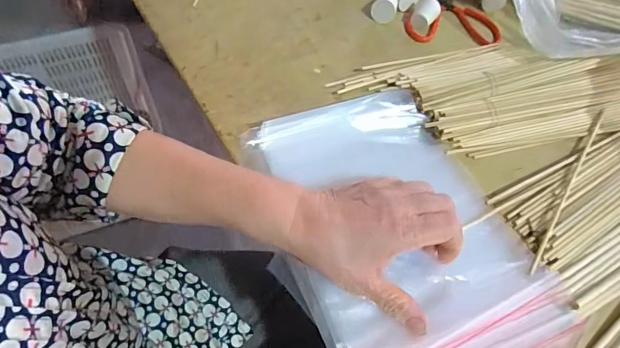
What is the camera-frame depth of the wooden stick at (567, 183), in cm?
38.5
